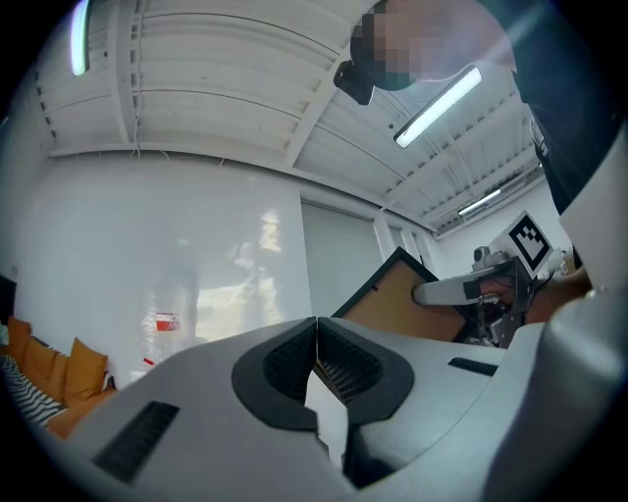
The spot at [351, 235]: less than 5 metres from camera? yes
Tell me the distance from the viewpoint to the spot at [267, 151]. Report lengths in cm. 158.2 centimetres
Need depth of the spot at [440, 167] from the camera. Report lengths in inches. 67.9 inches
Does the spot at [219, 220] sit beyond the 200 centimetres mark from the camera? no
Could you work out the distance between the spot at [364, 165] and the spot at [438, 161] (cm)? 121.3 centimetres
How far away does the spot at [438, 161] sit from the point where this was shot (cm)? 168.7 centimetres
